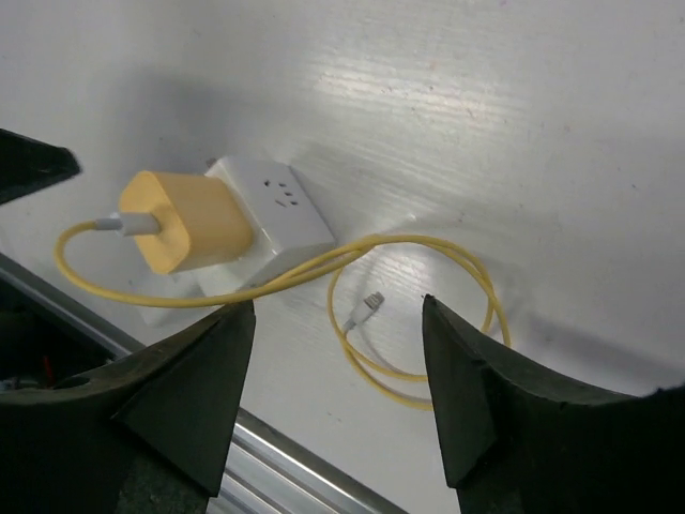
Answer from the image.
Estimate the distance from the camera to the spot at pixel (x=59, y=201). 0.366 m.
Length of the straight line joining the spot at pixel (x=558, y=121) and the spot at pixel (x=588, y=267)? 0.070 m.
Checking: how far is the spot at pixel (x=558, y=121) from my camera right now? 0.194 m.
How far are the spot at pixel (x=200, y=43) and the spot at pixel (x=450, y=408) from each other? 0.278 m.
